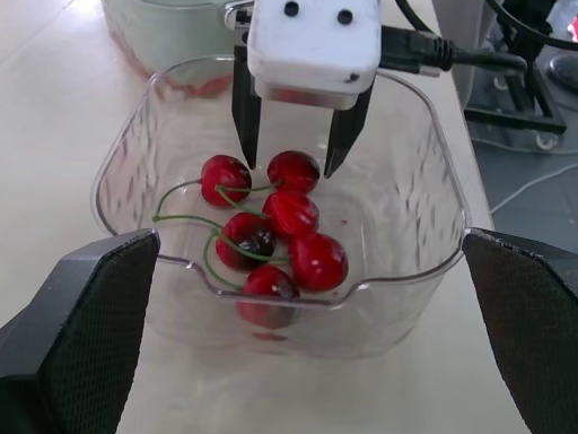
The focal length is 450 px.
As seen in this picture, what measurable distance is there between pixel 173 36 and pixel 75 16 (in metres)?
0.199

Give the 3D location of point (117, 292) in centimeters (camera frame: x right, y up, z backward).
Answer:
(-2.9, -1.3, -7.5)

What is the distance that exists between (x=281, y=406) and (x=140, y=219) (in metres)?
0.127

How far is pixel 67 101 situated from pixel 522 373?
34.9 cm

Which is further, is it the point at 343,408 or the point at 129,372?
the point at 343,408

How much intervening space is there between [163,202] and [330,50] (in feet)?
0.492

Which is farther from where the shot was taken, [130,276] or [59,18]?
[59,18]

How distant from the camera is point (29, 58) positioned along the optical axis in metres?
0.372

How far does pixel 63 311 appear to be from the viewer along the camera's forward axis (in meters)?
0.062

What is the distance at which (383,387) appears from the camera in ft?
0.660

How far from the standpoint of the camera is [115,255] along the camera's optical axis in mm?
77

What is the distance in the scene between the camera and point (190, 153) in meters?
0.291

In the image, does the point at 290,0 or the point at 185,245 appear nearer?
the point at 290,0

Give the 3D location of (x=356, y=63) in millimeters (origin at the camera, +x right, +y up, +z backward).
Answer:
(22, 51, -148)

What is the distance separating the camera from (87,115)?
0.319 metres

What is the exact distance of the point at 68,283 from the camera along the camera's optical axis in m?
0.068

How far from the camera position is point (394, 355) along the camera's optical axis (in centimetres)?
21.2

